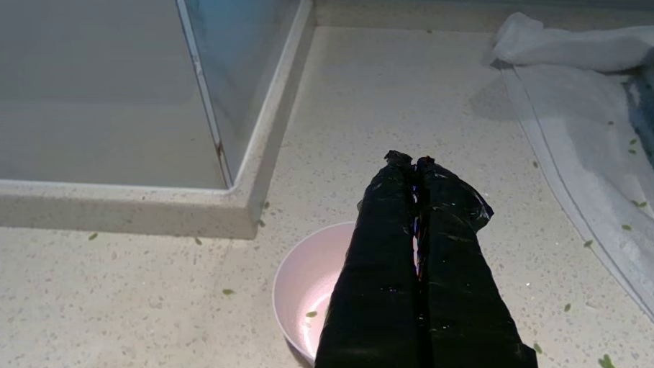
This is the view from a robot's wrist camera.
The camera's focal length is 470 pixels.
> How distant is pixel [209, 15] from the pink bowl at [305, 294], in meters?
approximately 0.207 m
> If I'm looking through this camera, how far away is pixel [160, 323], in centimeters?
approximately 35.2 cm
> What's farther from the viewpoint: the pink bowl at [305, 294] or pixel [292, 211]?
pixel [292, 211]
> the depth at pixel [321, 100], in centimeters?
approximately 56.2 cm
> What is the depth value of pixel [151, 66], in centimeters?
approximately 32.1 cm
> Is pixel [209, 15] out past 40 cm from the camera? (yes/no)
no
